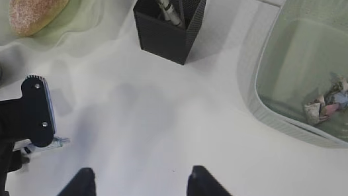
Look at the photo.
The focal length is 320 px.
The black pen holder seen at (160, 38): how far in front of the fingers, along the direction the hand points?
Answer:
Something like 332 millimetres.
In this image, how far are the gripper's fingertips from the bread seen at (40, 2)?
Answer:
Approximately 416 millimetres.
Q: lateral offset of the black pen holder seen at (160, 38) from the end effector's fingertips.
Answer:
For the black pen holder seen at (160, 38): 33 millimetres to the right.
